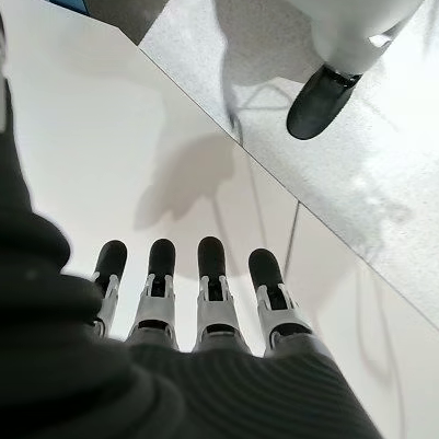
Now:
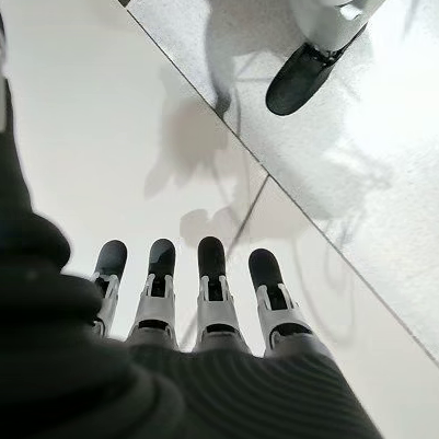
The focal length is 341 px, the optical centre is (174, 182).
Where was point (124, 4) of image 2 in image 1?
[136, 44]
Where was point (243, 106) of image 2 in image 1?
[263, 133]
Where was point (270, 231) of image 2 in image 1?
[315, 263]
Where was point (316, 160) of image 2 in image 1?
[346, 182]
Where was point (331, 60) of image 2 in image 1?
[351, 81]
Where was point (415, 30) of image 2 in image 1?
[435, 44]
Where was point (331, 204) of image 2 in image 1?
[366, 226]
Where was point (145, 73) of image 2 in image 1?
[167, 109]
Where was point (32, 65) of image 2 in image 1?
[64, 111]
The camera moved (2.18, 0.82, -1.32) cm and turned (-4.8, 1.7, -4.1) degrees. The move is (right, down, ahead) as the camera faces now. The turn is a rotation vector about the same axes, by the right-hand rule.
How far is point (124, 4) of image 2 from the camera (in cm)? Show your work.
Match in image 1: (136, 44)
Lens distortion: too large to triangulate
Estimated depth ≈ 61.6 cm
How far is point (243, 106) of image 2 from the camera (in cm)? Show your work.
Match in image 1: (263, 133)
Lens distortion: small
Corrected for the turn = (263, 133) rotated by (4.8, -1.7, 4.1) degrees = (258, 110)
Shift in x = 258 - 243 = 15 px
Pixels from centre = 258 - 174 = 84 px
Depth = (focal length * move right - pixels from centre * move ahead) / shift = (341 * 2.18 - 84 * (-1.32)) / 15 = (743.38 - (-110.88)) / 15 = 854.26 / 15 = 57.0 cm
